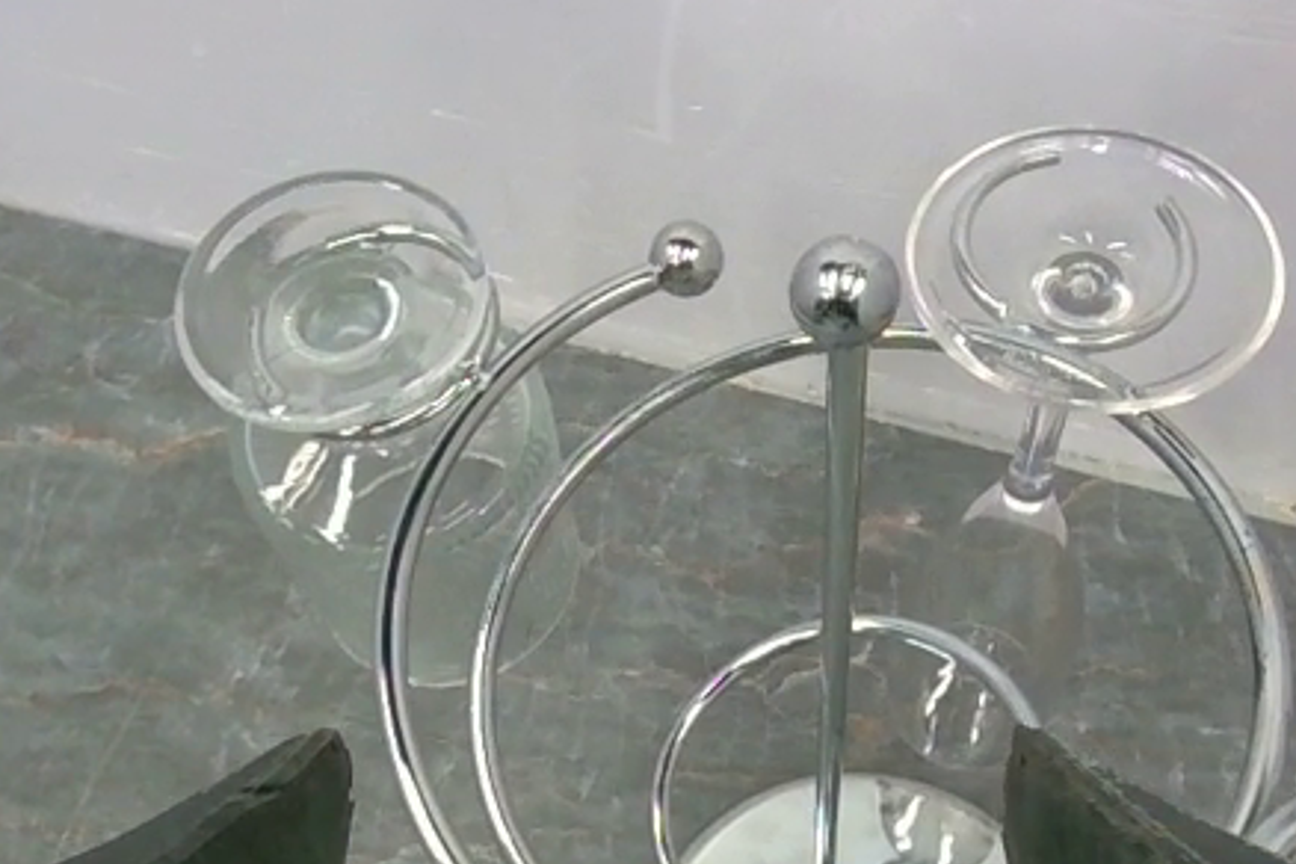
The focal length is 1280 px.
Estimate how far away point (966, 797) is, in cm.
44.2
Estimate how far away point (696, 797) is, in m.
0.453
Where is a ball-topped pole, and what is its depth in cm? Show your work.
Location: (841, 288)
Endpoints: (791, 292), (900, 292)
Apparent size = 900 − 791 = 109 px
Real size ≈ 1.3 cm
Depth = focal length × real size ÷ apparent size = 1280 × 1.3 ÷ 109 = 15.3 cm
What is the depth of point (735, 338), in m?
0.543
